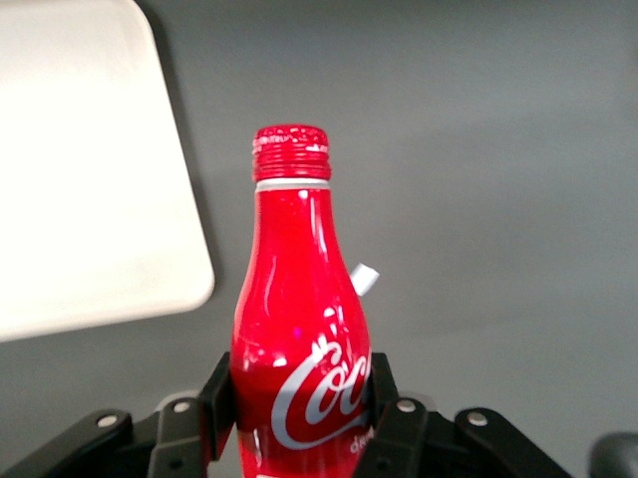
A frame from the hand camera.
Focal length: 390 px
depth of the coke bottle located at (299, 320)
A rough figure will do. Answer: 12 centimetres
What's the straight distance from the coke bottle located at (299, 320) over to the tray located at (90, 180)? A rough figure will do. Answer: 29 centimetres
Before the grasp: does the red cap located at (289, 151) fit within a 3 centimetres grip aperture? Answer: yes
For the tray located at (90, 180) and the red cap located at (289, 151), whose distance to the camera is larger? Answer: the tray
